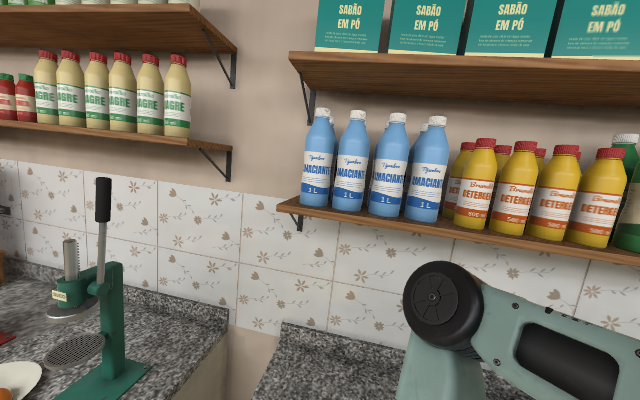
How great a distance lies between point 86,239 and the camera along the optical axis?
1.016 meters

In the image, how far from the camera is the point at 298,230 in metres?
0.821

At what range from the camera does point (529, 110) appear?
648 millimetres

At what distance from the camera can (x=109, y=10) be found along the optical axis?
608 millimetres

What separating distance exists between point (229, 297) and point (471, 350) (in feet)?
2.837

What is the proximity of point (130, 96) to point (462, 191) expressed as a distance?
949 millimetres

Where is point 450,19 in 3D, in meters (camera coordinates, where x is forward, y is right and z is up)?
(0.545, 0.304, 0.420)

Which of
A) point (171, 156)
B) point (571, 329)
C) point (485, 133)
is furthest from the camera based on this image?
point (171, 156)

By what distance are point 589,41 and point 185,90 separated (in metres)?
0.962

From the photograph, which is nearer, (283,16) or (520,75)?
(520,75)

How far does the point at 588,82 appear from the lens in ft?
1.602

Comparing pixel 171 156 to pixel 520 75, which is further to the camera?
pixel 171 156

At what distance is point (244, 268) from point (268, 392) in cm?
38.9

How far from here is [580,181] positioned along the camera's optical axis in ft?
1.708

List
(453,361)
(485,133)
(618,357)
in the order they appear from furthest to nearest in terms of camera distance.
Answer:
(485,133) > (453,361) > (618,357)

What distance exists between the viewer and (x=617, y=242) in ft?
1.690

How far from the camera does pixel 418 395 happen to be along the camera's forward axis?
258 millimetres

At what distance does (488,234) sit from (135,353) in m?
1.088

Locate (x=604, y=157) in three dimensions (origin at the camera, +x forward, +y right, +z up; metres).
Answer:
(0.489, 0.595, 0.089)

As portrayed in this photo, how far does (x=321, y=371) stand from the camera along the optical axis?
77.1 cm

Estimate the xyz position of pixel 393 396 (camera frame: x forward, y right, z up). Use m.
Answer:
(0.713, 0.224, -0.599)

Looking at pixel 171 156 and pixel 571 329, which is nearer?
pixel 571 329

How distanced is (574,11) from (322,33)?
544mm
